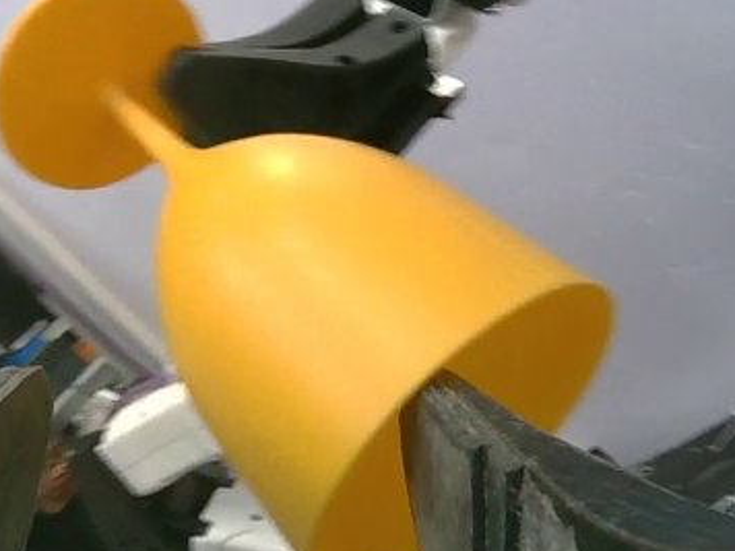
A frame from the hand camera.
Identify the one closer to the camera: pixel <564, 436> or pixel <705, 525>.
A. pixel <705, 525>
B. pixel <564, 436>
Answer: A
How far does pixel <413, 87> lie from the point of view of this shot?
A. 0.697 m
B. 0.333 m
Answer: B
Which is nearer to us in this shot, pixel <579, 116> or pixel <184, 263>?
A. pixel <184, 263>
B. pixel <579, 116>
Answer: A
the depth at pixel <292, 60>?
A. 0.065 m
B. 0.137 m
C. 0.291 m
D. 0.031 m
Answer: C
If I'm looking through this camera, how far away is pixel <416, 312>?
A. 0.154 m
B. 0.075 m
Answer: A
